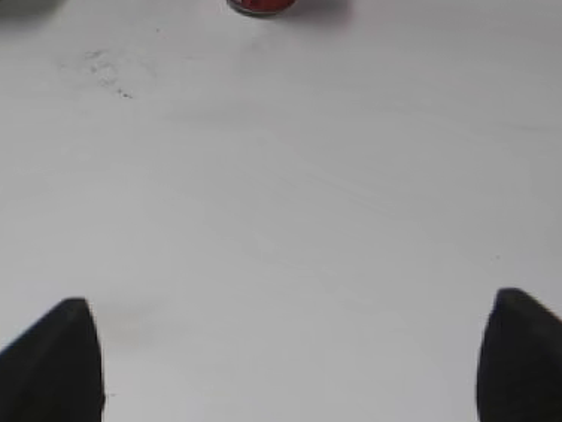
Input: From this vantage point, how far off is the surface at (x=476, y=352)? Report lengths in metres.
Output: 0.340 metres
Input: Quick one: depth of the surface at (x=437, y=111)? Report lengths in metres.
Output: 0.441 metres
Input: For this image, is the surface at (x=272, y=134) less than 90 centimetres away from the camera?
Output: Yes
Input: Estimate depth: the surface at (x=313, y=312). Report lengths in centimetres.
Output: 35.0 centimetres
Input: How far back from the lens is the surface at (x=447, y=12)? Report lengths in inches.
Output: 19.8 inches
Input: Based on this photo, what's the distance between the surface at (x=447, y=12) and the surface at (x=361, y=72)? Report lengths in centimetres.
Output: 9.3 centimetres
